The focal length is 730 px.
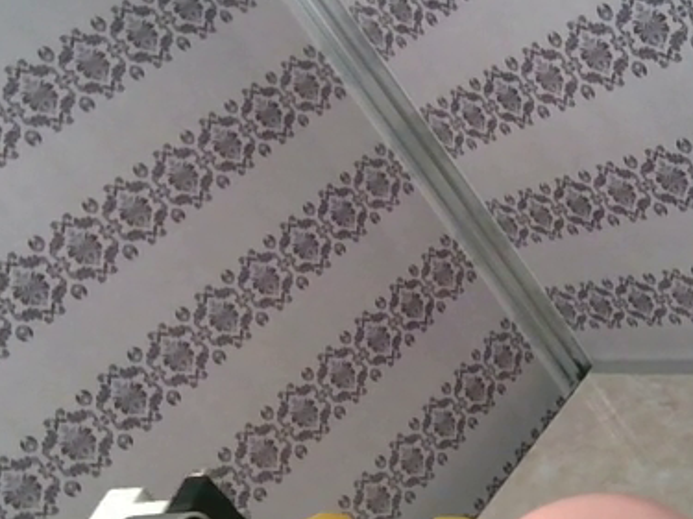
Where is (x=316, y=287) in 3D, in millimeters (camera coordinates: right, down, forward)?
(-31, 31, 798)

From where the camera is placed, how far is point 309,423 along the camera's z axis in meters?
0.776

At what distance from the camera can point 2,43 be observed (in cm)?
68.9

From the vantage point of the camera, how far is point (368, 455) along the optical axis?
800mm

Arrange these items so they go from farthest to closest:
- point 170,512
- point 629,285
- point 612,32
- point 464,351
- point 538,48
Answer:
point 464,351 > point 629,285 > point 538,48 > point 612,32 > point 170,512

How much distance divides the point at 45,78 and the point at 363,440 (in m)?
0.486

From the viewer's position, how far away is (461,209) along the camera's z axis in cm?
87.3

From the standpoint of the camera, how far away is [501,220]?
0.867 metres

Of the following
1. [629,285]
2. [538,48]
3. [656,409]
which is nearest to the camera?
[538,48]

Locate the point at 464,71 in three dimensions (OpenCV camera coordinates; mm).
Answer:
(123, -195, 754)

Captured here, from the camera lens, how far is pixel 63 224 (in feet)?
2.274

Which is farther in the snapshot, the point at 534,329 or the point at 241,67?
the point at 534,329

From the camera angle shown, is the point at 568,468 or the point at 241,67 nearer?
the point at 568,468

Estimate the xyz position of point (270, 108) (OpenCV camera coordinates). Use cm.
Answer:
(-8.1, -16.4, 80.0)

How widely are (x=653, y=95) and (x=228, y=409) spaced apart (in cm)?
49.8

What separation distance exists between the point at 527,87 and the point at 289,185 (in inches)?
10.64

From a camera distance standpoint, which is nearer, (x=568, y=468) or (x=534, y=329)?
(x=568, y=468)

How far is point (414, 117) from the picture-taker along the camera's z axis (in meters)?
0.851

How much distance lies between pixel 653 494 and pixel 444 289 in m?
0.338

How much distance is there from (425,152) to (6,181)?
1.454ft

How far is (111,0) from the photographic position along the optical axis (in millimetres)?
738

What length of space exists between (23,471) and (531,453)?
0.517 meters

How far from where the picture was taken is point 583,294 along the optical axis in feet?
2.766
